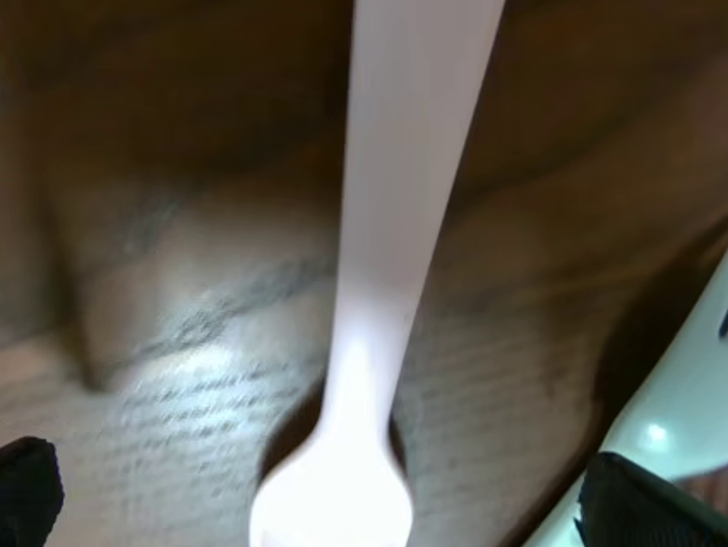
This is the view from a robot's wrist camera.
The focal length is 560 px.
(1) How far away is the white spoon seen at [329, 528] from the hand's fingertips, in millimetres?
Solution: 28 millimetres.
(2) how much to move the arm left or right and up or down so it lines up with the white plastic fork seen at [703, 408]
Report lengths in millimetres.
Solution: Right 68 millimetres, up 12 millimetres.
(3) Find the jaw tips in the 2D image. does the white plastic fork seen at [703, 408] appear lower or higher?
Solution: Higher.
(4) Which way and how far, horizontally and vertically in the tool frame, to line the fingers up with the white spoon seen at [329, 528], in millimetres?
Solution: Right 3 millimetres, down 25 millimetres.
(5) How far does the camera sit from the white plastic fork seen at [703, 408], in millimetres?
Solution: 96 millimetres.
